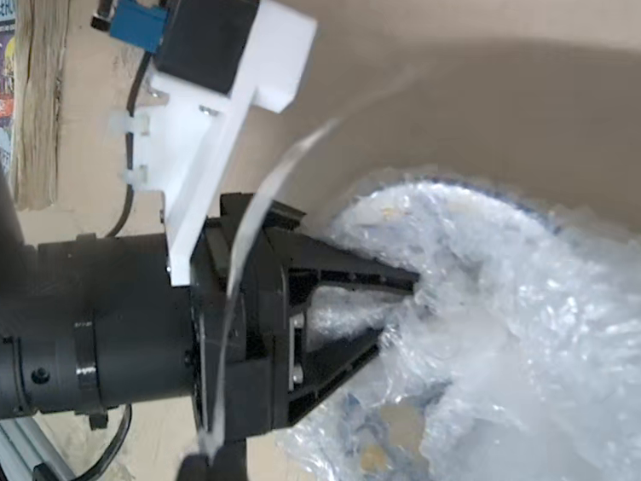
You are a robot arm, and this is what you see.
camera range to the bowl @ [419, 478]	222 mm.
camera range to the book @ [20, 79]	408 mm.
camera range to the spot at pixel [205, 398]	180 mm.
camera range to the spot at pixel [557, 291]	168 mm.
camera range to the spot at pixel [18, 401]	179 mm.
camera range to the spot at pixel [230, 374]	179 mm.
